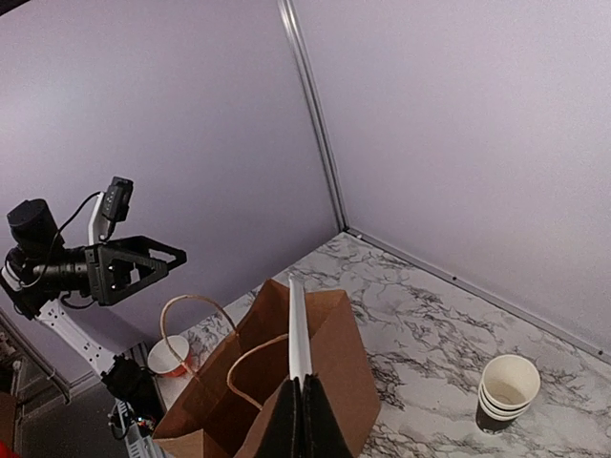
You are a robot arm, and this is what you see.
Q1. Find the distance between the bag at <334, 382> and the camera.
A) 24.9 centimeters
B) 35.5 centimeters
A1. B)

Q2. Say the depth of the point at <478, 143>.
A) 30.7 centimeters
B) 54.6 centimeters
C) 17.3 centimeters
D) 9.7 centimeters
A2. B)

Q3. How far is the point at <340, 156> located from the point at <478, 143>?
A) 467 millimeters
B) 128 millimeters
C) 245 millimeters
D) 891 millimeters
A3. A)

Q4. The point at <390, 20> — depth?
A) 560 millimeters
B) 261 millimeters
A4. A)

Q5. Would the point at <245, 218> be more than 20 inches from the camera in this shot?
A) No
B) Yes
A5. B)

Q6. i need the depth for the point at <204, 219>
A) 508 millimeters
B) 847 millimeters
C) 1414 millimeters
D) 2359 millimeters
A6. B)

